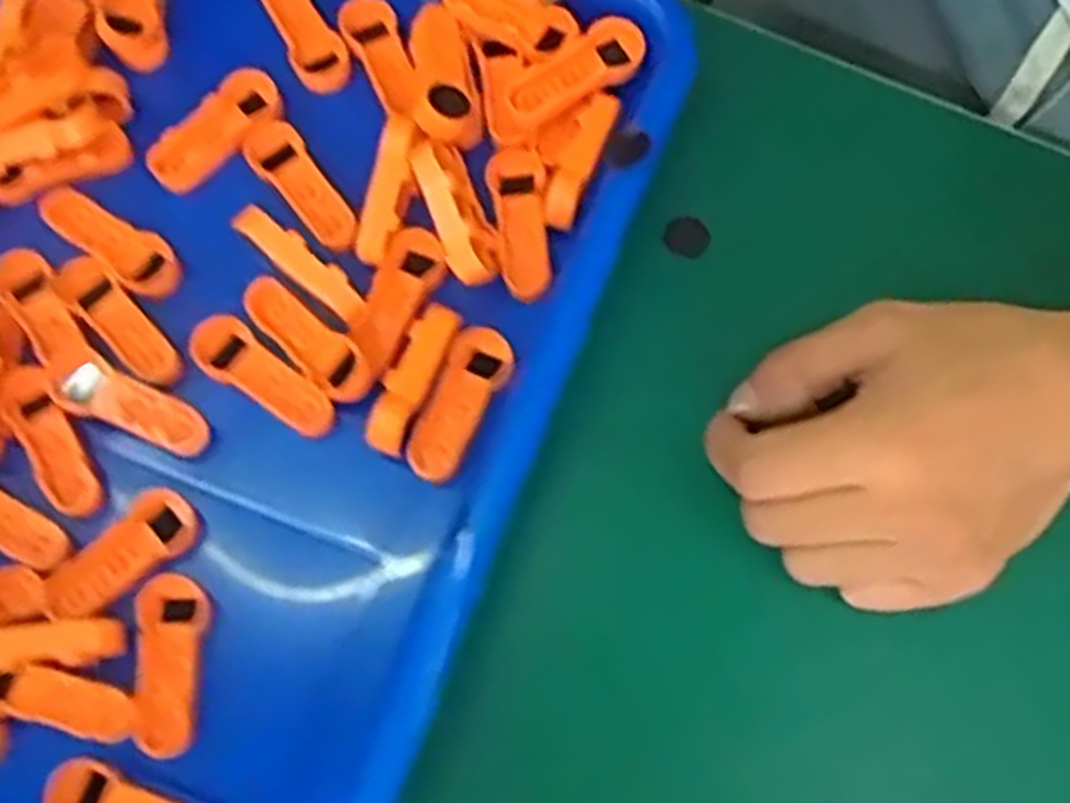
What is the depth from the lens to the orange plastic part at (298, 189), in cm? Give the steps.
Opposite edges: (255, 126), (352, 244)
Real span parallel to the image plane ≈ 5.2 cm
Span in the image = √((352 - 255)² + (244 - 126)²) = 153 px
Focal length ≈ 1100 px
Distance = focal length × real span / span in the image = 1100 × 5.2 / 153 = 37.4 cm
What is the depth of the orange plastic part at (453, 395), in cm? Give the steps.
Opposite edges: (496, 331), (422, 479)
Real span parallel to the image plane ≈ 5.3 cm
Span in the image = √((496 - 422)² + (479 - 331)²) = 165 px
Distance = focal length × real span / span in the image = 1100 × 5.3 / 165 = 35.3 cm
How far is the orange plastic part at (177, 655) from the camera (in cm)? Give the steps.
Opposite edges: (172, 573), (170, 759)
Real span parallel to the image plane ≈ 5.5 cm
Span in the image = √((172 - 170)² + (759 - 573)²) = 186 px
Distance = focal length × real span / span in the image = 1100 × 5.5 / 186 = 32.5 cm
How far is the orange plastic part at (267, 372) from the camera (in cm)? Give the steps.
Opposite edges: (197, 325), (325, 434)
Real span parallel to the image plane ≈ 5.4 cm
Span in the image = √((325 - 197)² + (434 - 325)²) = 168 px
Distance = focal length × real span / span in the image = 1100 × 5.4 / 168 = 35.4 cm
